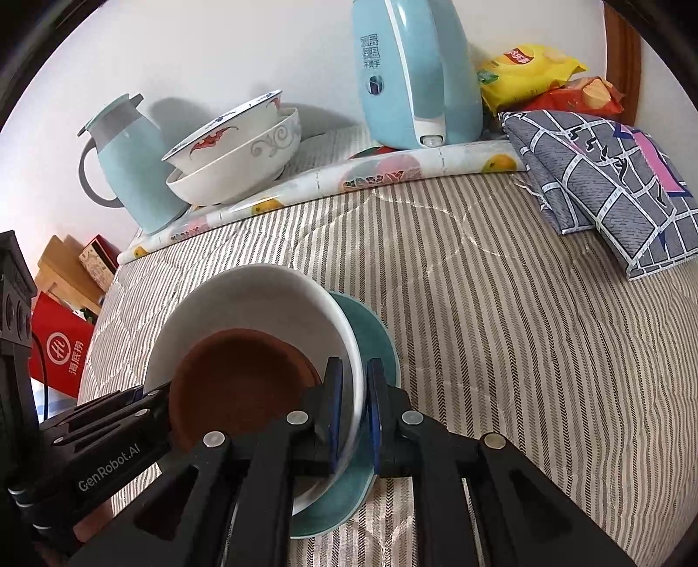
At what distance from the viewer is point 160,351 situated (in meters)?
0.120

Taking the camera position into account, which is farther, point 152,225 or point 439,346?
point 152,225

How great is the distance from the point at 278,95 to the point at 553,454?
1.350ft

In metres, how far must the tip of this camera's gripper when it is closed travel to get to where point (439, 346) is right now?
0.062

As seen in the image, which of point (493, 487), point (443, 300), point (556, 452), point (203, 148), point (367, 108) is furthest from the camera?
point (367, 108)

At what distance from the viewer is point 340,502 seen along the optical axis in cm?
9.4

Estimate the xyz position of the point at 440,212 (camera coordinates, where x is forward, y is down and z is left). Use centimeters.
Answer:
(21.9, -7.4, -7.6)

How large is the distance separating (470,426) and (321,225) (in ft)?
0.683

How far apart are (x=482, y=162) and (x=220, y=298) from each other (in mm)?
251

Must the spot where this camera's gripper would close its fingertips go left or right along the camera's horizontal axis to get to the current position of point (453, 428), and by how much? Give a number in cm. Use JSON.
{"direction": "right", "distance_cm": 5.6}

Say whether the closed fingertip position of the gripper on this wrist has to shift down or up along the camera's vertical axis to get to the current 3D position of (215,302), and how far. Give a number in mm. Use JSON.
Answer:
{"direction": "up", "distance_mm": 34}

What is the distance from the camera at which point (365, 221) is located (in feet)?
0.770

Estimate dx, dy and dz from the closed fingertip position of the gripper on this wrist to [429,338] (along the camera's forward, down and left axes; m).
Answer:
(0.037, -0.010, -0.047)

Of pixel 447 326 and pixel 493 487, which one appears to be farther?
pixel 447 326

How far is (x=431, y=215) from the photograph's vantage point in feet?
0.723

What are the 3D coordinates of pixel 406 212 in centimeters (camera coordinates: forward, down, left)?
(22.9, -7.6, -4.7)

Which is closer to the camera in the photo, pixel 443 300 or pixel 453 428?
pixel 453 428

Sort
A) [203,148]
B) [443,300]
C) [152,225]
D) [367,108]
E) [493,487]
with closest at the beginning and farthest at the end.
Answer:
1. [493,487]
2. [443,300]
3. [203,148]
4. [367,108]
5. [152,225]

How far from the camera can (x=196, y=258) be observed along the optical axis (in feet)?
0.921

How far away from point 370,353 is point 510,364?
91 mm

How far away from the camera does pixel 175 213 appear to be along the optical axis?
0.346 metres

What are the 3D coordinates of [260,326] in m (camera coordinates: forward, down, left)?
(0.144, 0.016, 0.052)

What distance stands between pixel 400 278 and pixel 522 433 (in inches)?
5.37

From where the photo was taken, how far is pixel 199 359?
0.109m

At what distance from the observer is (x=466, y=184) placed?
231 mm

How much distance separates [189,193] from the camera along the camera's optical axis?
0.250m

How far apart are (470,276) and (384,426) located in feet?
0.465
